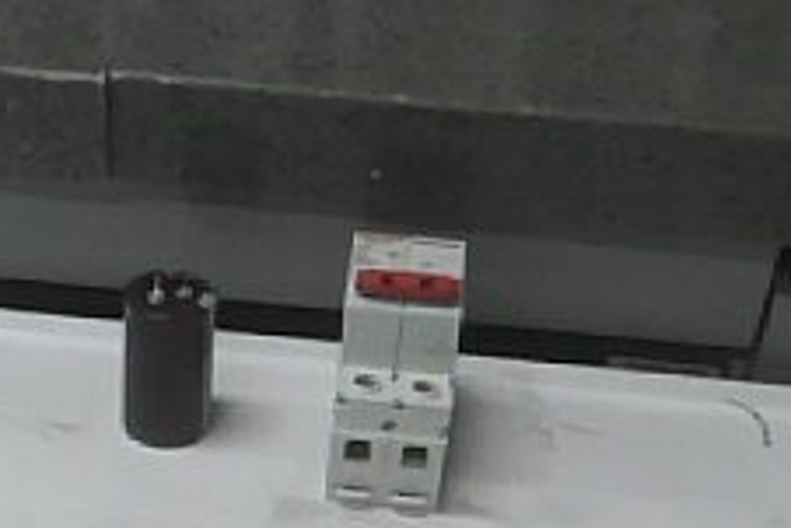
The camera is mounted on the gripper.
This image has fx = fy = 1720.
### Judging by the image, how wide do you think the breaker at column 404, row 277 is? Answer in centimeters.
~3 centimeters.

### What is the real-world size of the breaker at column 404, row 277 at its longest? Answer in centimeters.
~8 centimeters.

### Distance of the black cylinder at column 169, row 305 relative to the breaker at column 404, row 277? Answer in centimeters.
~7 centimeters.

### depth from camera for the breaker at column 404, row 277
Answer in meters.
~0.51 meters.

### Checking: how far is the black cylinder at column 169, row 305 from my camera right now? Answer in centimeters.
~53 centimeters.

